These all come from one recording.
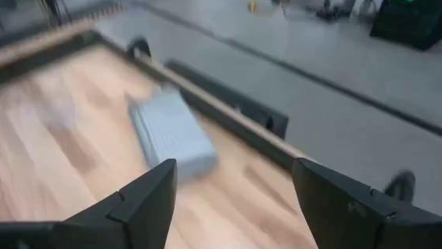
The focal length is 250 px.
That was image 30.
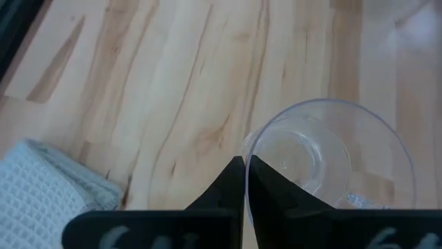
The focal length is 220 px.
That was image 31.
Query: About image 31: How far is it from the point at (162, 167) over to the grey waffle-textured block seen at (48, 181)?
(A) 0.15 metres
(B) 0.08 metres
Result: (B)
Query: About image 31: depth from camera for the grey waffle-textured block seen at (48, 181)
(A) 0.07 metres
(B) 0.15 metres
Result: (B)
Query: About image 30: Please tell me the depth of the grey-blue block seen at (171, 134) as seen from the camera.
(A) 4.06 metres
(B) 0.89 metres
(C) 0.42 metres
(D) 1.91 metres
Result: (C)
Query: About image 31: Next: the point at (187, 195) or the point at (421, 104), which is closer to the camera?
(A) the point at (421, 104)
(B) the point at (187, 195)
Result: (B)
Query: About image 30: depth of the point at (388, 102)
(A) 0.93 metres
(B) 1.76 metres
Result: (B)
